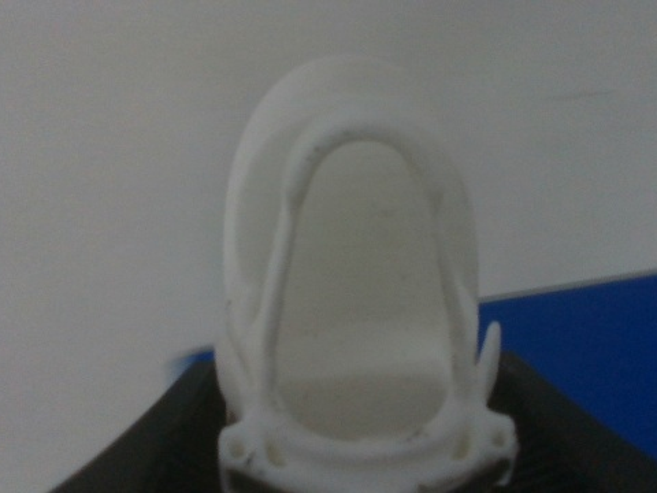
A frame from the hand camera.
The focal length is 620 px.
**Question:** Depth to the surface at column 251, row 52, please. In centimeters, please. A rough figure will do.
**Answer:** 18 cm

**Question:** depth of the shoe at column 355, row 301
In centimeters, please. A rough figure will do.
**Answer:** 18 cm

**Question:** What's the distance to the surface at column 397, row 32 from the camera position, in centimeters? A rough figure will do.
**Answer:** 18 cm

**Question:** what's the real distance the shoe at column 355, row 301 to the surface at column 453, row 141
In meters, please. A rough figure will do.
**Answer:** 0.05 m

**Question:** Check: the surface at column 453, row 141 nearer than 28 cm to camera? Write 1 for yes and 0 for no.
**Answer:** 1

